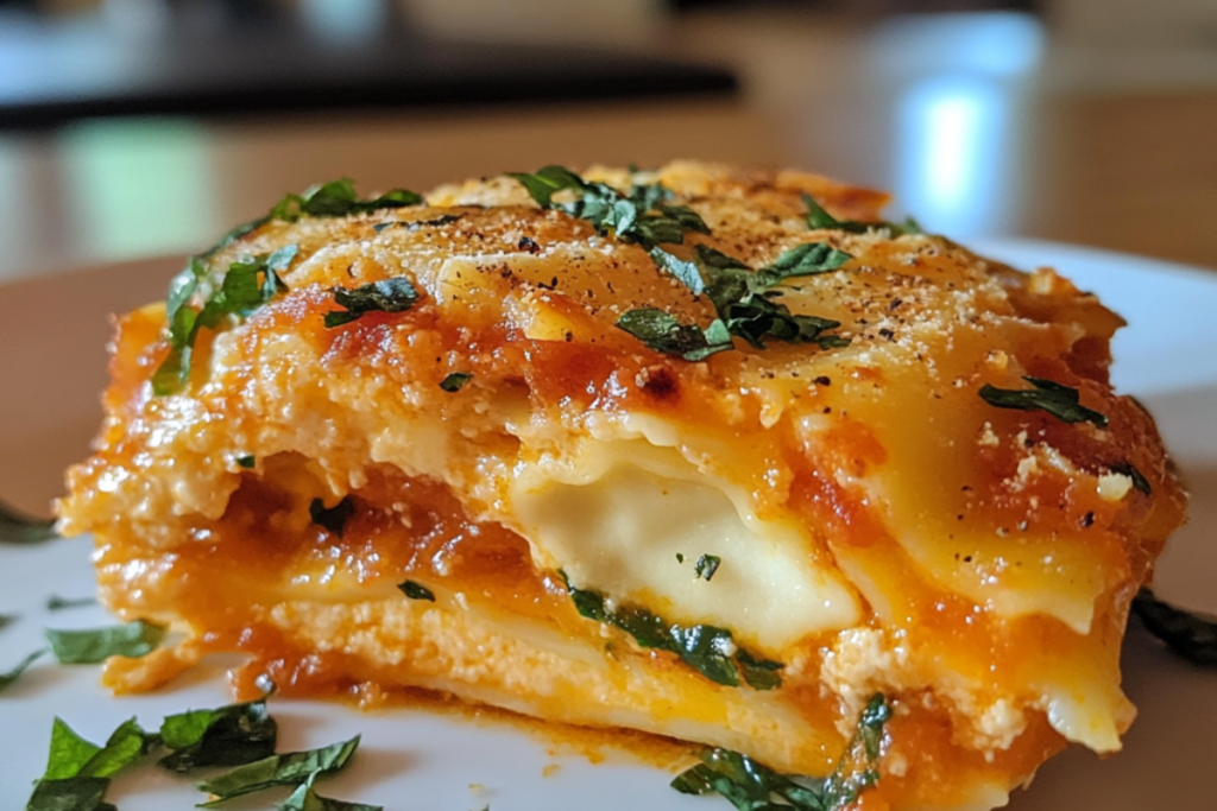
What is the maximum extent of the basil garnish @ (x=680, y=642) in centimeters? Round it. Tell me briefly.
The true length of the basil garnish @ (x=680, y=642), not its pixel size, is 2 cm.
